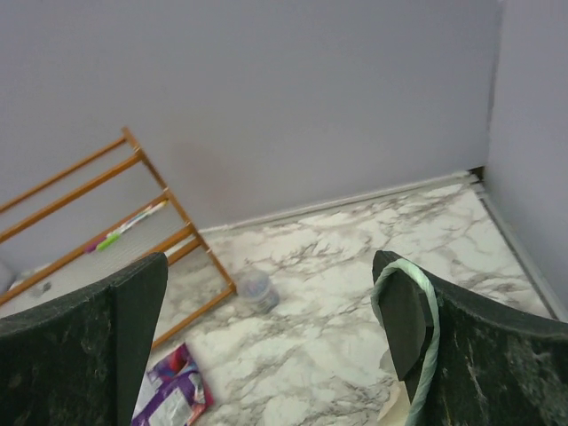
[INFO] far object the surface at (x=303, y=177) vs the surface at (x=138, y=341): surface at (x=303, y=177)
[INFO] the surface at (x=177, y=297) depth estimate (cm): 68.9
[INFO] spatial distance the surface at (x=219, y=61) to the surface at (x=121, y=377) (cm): 54.0
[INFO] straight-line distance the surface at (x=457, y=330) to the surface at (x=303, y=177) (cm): 64.9
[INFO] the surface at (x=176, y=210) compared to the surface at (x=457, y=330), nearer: surface at (x=457, y=330)
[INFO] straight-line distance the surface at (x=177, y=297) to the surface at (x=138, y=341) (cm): 60.9
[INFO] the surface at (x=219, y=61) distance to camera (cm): 55.4
